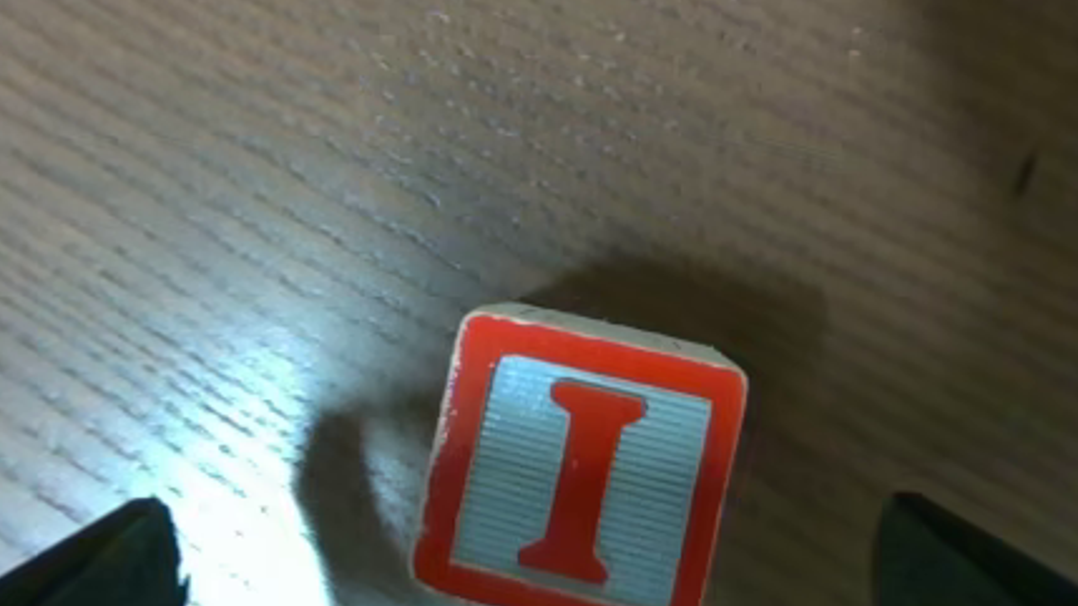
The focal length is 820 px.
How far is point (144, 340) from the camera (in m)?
0.12
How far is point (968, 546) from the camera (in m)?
0.08
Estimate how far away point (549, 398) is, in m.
0.09
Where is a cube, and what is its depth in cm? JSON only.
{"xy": [589, 426], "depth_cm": 8.5}
